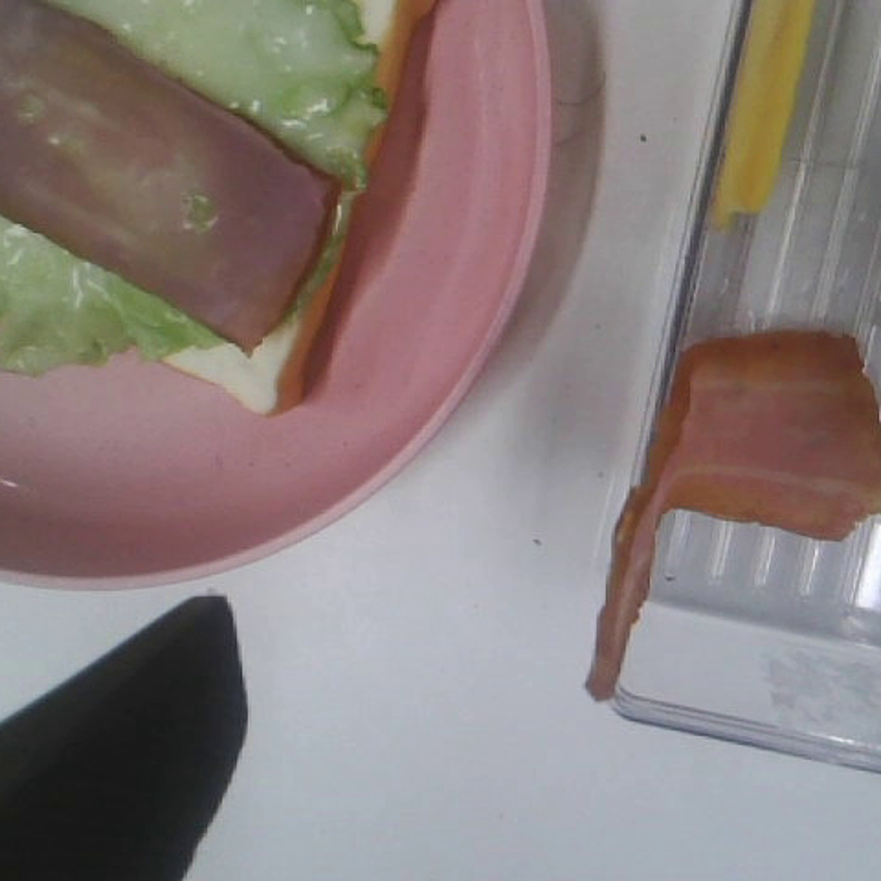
the bacon at x=118, y=164 horizontal side vs hand	left
the white bread slice at x=265, y=377 horizontal side vs hand	left
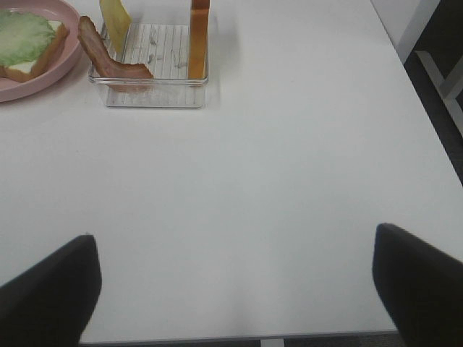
the bacon at x=108, y=68 horizontal side vs hand	left
the white bread slice at x=24, y=71 horizontal side vs hand	left
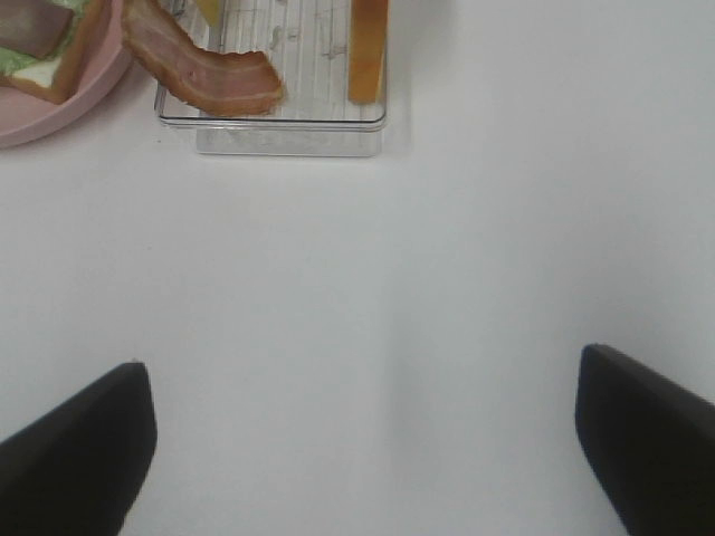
the white bread slice at x=58, y=89 horizontal side vs hand	left
the bacon at x=235, y=84 horizontal side vs hand	left
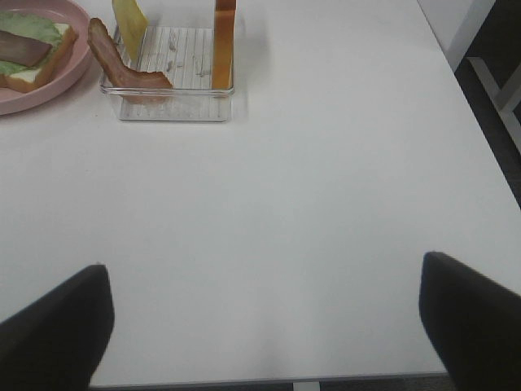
the pink plate at x=19, y=101 horizontal side vs hand	left
the white bread slice at x=28, y=81 horizontal side vs hand	left
